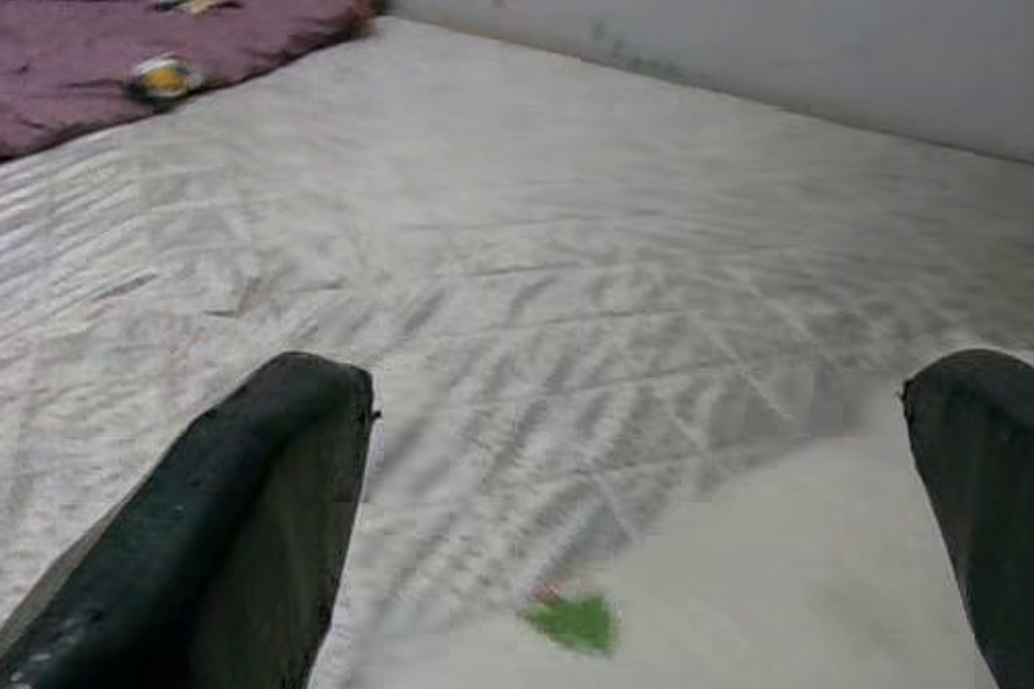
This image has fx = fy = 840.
What's the minimum gripper opening that fits around the green scrap at pixel (575, 620)? Answer in a sentence.
=> Measured across, the green scrap at pixel (575, 620) comes to 3.8 cm.
So how far away from us is the green scrap at pixel (575, 620) in this picture? Answer in a sentence.
=> The distance between the lens and the green scrap at pixel (575, 620) is 37.0 cm.
